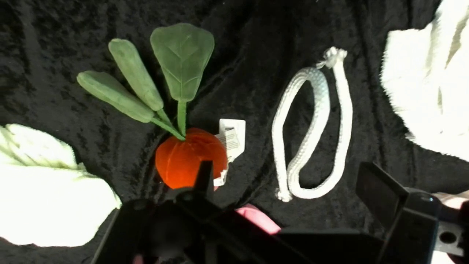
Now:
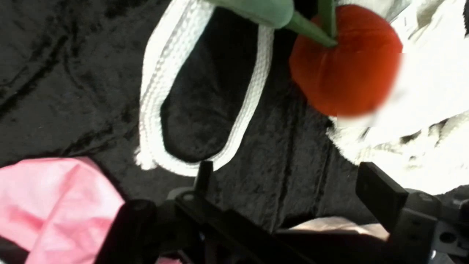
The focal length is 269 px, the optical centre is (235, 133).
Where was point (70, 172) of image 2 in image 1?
[242, 215]
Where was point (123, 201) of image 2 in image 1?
[275, 224]
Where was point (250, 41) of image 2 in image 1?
[333, 101]
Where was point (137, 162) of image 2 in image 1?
[279, 198]
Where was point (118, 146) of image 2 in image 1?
[264, 191]
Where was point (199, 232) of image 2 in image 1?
on the gripper
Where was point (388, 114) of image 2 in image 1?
[453, 115]
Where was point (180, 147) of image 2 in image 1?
[303, 180]
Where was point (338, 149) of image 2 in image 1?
[418, 145]
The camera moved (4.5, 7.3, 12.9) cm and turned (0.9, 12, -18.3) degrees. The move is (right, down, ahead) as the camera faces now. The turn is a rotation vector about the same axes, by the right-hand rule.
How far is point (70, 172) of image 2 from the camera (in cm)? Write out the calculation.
In image 1: (242, 215)
Lens distortion: small
Without the rotation = (242, 215) rotated by (-0.9, -12, 18.3) degrees = (158, 211)
Shift in x = 158 − 70 = 88 px
Pixels from centre = 158 − 235 = -77 px
Depth = (focal length × move right − pixels from centre × move ahead) ÷ shift = (269 × 4.5 − (-77) × 12.9) ÷ 88 = (1210.5 − (-993.3)) ÷ 88 = 2203.8 ÷ 88 = 25.0 cm
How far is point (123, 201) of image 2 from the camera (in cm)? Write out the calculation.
In image 1: (275, 224)
Lens distortion: small
Without the rotation = (275, 224) rotated by (-0.9, -12, 18.3) degrees = (188, 228)
Shift in x = 188 − 123 = 65 px
Pixels from centre = 188 − 235 = -47 px
Depth = (focal length × move right − pixels from centre × move ahead) ÷ shift = (269 × 4.5 − (-47) × 12.9) ÷ 65 = (1210.5 − (-606.3)) ÷ 65 = 1816.8 ÷ 65 = 28.0 cm
